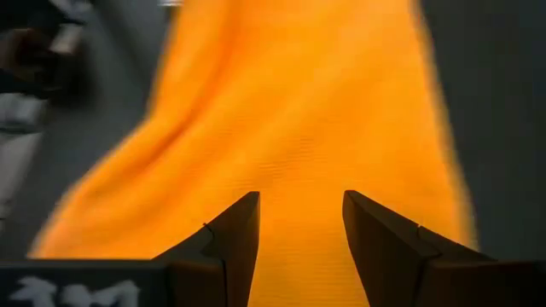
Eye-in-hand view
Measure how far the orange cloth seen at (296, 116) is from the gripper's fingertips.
I estimate 7.3 centimeters.
